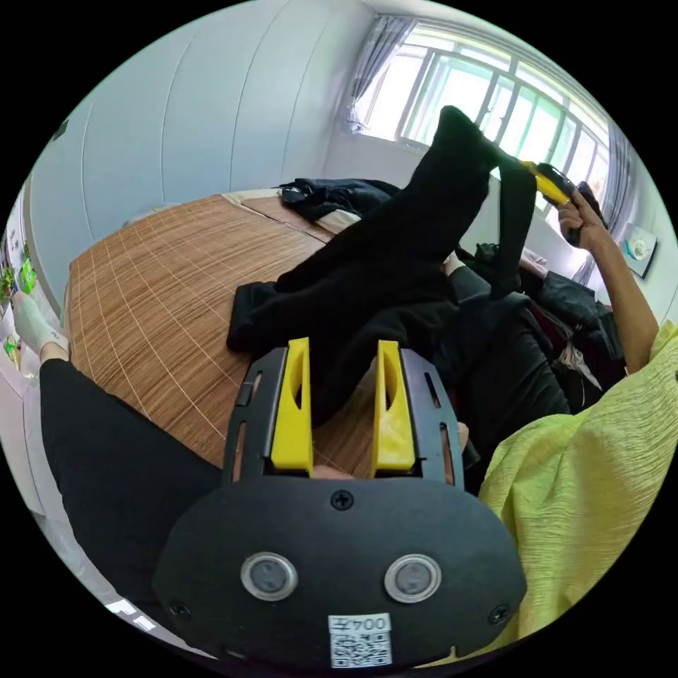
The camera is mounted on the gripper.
[request] camera to pixel (203, 241) distance pls
In inches, please. Round it. Answer in a sentence.
[reply] Measured from the camera, pixel (203, 241) is 22 inches away.
[request] camera to pixel (187, 381) distance pls
In inches, please. Round it. Answer in a sentence.
[reply] Measured from the camera, pixel (187, 381) is 11 inches away.
[request] camera to pixel (186, 338) distance pls
In inches, please. Round it. Answer in a sentence.
[reply] Measured from the camera, pixel (186, 338) is 13 inches away.
[request] camera to pixel (234, 292) distance pls
In inches, please. Round it. Answer in a sentence.
[reply] Measured from the camera, pixel (234, 292) is 18 inches away.
